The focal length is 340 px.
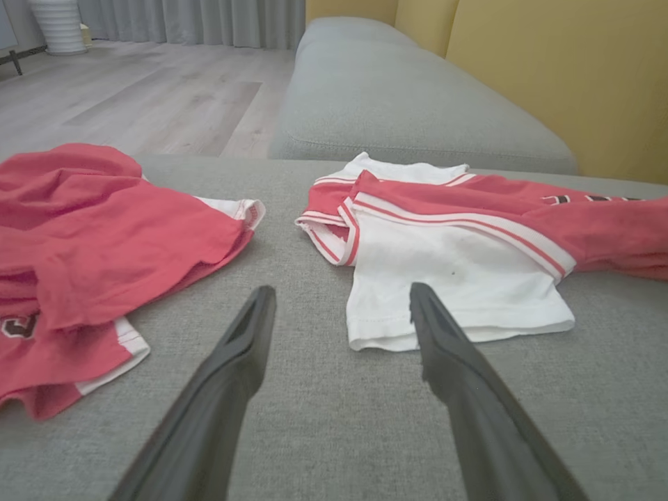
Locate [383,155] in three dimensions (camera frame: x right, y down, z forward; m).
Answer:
(0.080, -0.155, 0.561)

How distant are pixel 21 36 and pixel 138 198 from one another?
3.320 meters

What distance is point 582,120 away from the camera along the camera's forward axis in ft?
2.137

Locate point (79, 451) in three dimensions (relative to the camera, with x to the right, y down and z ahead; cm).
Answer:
(-11.0, 8.7, 14.1)

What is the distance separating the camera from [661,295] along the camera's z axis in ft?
0.740

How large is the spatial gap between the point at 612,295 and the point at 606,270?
0.024 meters

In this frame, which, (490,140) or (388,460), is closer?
(388,460)

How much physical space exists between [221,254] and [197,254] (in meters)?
0.015

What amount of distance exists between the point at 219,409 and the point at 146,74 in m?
2.729

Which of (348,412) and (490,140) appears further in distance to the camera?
(490,140)

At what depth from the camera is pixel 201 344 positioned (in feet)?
0.597

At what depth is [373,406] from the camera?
0.529ft

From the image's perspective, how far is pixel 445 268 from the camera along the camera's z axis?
0.721 feet

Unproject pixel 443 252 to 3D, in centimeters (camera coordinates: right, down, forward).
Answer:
(7.2, 0.2, 22.1)

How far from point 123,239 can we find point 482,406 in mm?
251

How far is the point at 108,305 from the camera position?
18.4 cm

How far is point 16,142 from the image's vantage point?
1.279m

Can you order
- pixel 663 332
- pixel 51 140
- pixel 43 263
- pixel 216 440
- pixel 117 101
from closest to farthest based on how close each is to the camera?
pixel 216 440, pixel 43 263, pixel 663 332, pixel 51 140, pixel 117 101

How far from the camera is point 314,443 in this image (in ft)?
0.483

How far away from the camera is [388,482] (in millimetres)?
138

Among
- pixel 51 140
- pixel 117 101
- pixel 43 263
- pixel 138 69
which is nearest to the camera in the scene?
pixel 43 263

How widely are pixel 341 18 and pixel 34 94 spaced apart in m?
1.802

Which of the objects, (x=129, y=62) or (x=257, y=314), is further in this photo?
(x=129, y=62)
